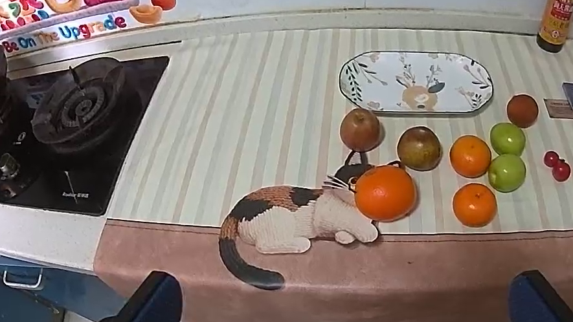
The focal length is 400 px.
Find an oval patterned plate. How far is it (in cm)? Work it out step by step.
Pixel: (416, 81)
Edge pixels: (338, 83), (494, 83)
Apparent span = 494 - 338 = 156 px
True span ≈ 28.5 cm
Depth = focal length × true span / apparent span = 400 × 28.5 / 156 = 73.1 cm
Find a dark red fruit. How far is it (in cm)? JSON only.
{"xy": [523, 110], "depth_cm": 61.7}
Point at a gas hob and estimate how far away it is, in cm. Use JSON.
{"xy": [57, 132], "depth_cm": 66.6}
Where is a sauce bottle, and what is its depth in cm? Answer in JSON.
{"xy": [562, 2], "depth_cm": 66.6}
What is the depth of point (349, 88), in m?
0.696
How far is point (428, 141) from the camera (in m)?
0.574
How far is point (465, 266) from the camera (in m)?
0.511
